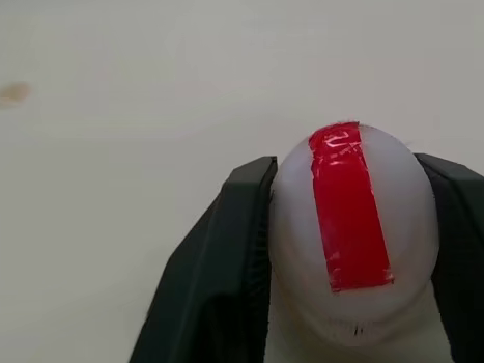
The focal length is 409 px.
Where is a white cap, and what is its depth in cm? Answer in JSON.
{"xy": [355, 224], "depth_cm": 7.1}
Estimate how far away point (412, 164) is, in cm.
8.1
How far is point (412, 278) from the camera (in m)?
0.075
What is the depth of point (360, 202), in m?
0.072
